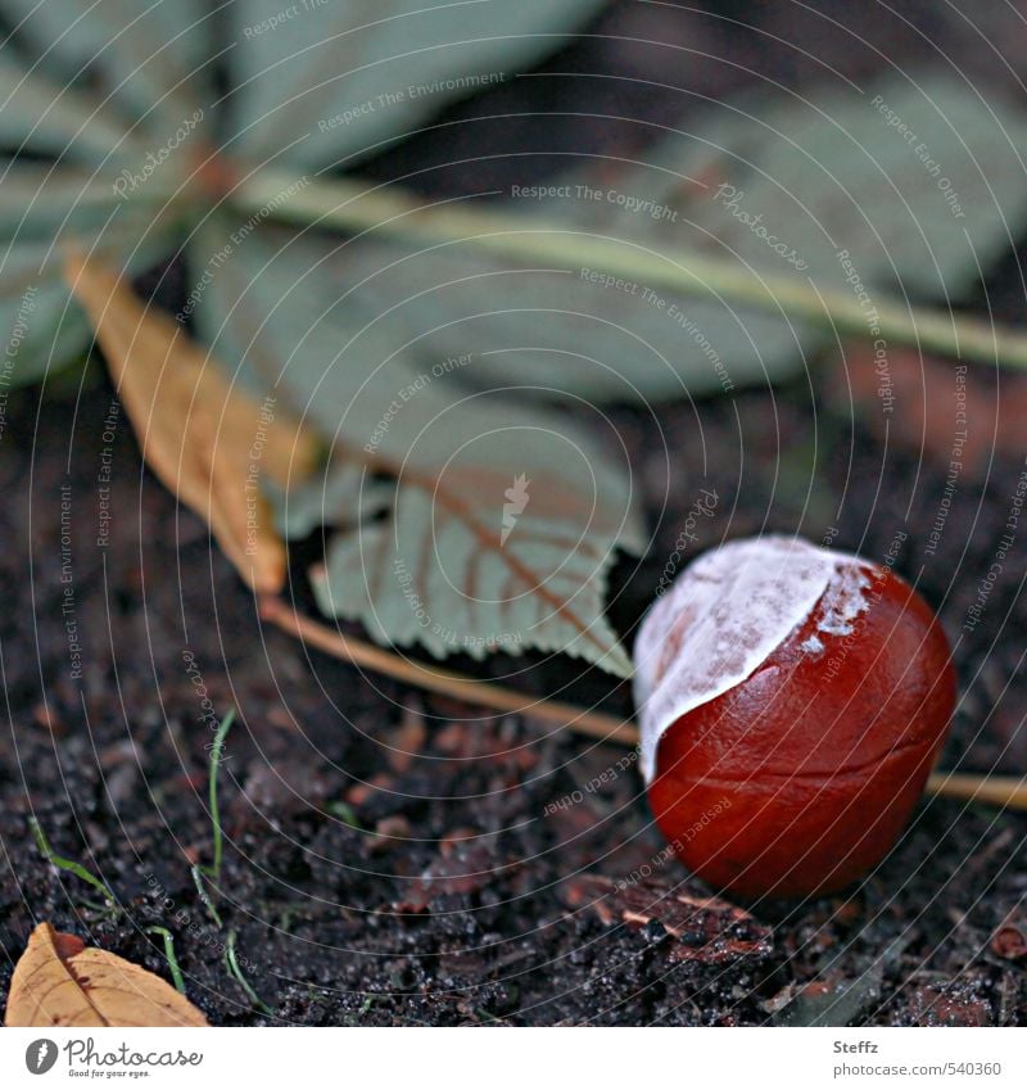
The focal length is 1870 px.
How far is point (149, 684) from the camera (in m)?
0.19
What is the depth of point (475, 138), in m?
0.22
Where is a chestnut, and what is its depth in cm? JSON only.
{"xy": [788, 714], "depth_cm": 16.4}
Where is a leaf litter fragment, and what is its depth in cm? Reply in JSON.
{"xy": [197, 424], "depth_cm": 19.0}
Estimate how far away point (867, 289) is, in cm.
21.1
